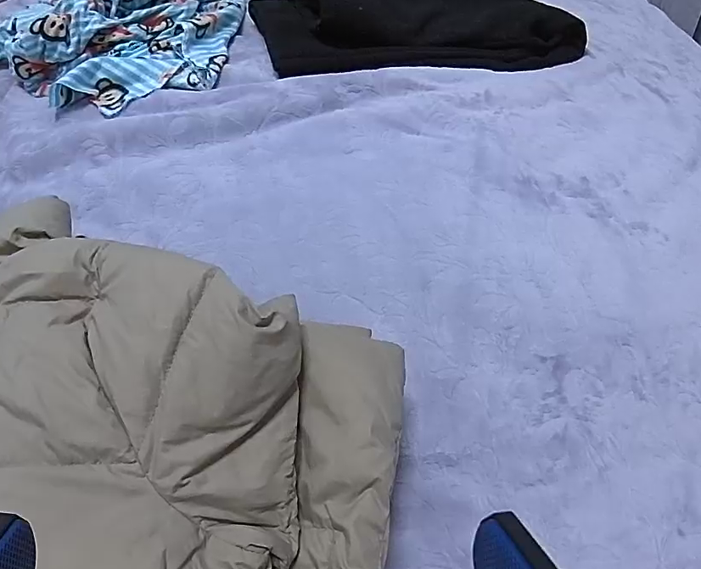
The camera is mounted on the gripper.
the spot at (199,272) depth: 0.32 m
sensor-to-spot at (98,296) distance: 0.34 m
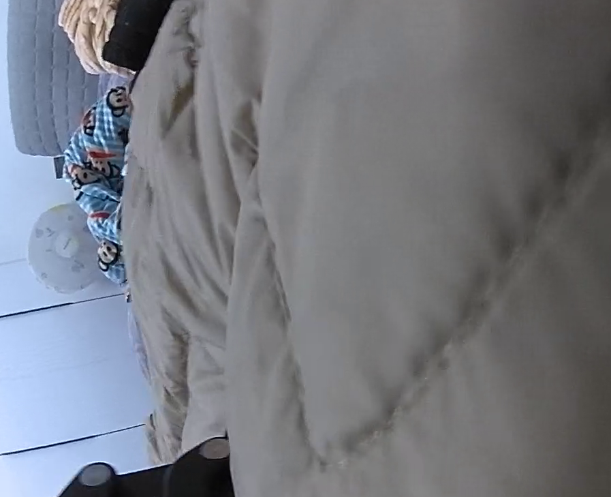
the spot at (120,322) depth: 2.08 m
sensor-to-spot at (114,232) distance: 0.70 m
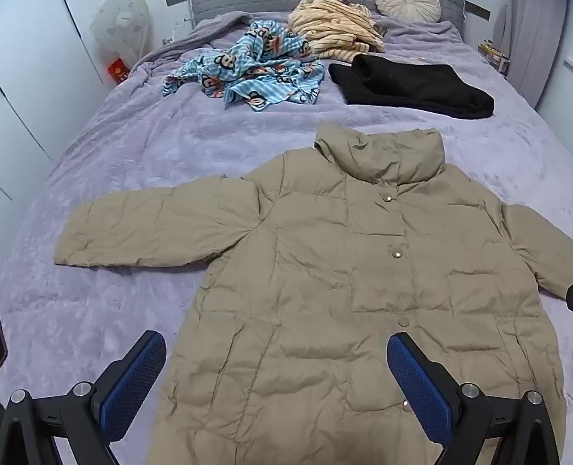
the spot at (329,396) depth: 0.23 m
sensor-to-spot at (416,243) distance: 0.34 m
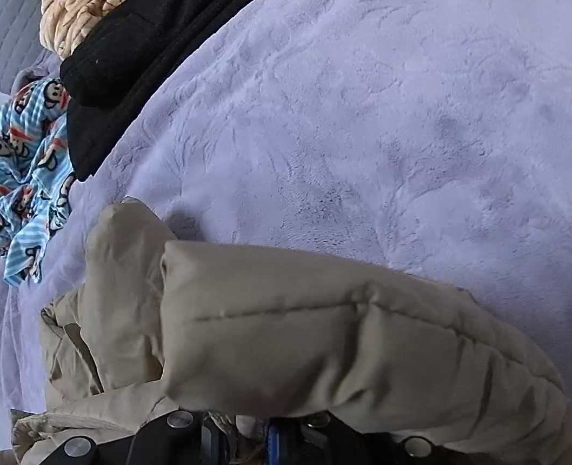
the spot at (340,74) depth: 0.18 m
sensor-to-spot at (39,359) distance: 0.38 m
